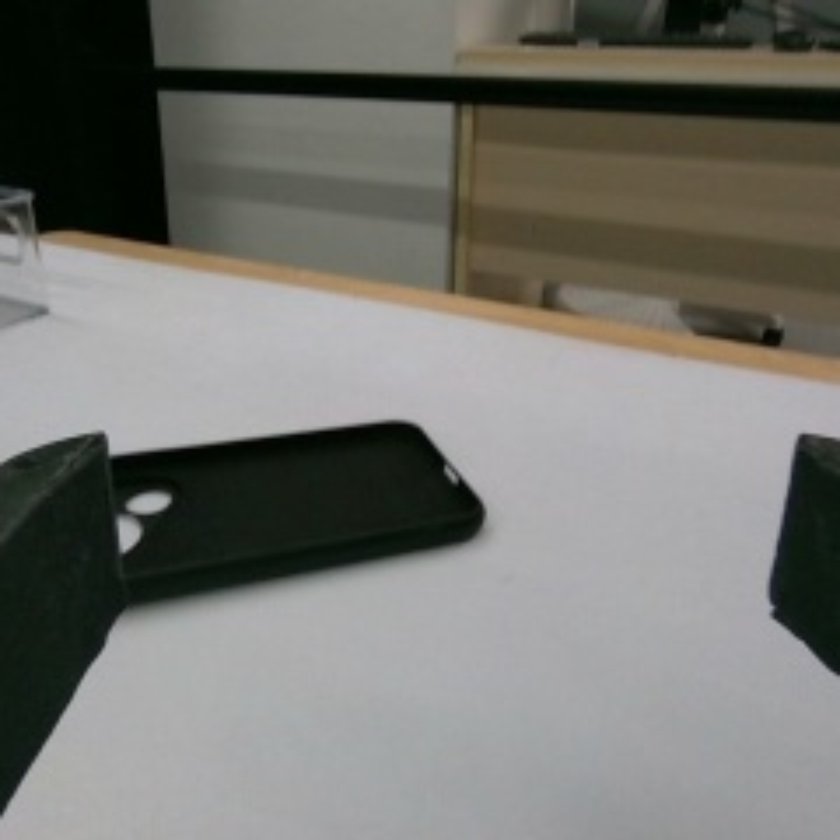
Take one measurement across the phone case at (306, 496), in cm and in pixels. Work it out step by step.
Real size: about 12.0 cm
Edges: (140, 527), (453, 469)
Size in the image = sqrt((453 - 140)^2 + (527 - 469)^2) = 318 px
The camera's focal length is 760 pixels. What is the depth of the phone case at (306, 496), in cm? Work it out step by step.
Distance from the camera = focal length * real size / size in the image = 760 * 12.0 / 318 = 28.7 cm
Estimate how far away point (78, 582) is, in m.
0.085
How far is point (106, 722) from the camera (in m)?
0.197
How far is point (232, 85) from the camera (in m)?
1.312
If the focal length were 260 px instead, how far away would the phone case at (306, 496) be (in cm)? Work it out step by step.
Distance from the camera = focal length * real size / size in the image = 260 * 12.0 / 318 = 9.8 cm
